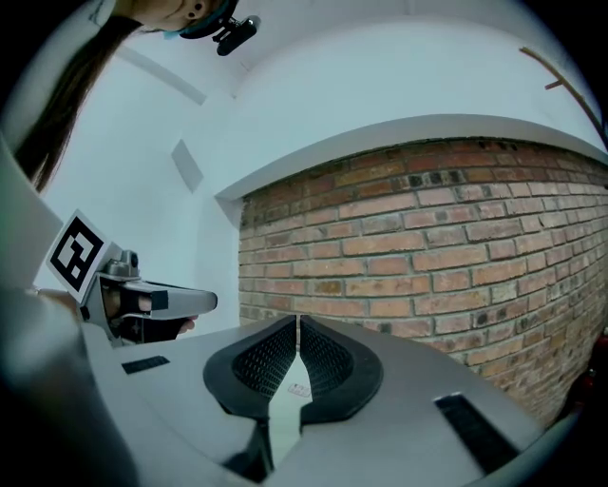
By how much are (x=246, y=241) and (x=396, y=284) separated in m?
0.594

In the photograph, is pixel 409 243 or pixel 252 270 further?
pixel 252 270

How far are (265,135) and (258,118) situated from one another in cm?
12.3

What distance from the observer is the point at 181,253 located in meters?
0.440

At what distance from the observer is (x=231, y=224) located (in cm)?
62.8

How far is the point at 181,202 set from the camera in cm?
48.2

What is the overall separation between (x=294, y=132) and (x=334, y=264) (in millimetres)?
431

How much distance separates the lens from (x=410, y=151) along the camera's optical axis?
13.96 inches

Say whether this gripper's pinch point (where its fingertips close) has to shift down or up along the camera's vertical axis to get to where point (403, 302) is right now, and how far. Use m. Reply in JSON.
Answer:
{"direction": "down", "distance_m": 0.106}

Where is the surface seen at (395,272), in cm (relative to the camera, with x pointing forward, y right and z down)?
(34.3, 24.6, 8.0)

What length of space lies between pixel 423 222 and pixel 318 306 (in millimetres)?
393

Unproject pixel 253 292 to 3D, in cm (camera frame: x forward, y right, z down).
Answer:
(55.5, -20.8, 20.4)

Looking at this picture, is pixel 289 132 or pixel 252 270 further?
pixel 252 270

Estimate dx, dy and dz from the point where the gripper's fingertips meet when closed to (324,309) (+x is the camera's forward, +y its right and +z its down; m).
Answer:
(0.308, 0.070, 0.152)

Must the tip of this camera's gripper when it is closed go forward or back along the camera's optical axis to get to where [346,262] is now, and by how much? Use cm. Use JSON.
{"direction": "forward", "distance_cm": 30.4}

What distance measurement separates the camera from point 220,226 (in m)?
0.585

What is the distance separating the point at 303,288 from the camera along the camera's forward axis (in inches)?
18.05

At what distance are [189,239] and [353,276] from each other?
0.602 metres

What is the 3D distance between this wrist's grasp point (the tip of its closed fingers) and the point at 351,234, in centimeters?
35.4

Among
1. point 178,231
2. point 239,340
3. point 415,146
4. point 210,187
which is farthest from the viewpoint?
point 210,187

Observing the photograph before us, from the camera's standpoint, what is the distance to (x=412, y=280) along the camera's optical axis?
0.318m

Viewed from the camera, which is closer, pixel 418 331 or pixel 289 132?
pixel 418 331

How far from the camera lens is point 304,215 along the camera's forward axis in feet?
1.652

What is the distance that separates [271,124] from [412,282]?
684mm

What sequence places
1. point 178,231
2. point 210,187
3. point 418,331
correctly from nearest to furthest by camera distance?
point 418,331 → point 178,231 → point 210,187

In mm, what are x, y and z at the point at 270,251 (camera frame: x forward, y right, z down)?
(548, -130, 34)

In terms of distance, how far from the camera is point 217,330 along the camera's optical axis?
0.480m
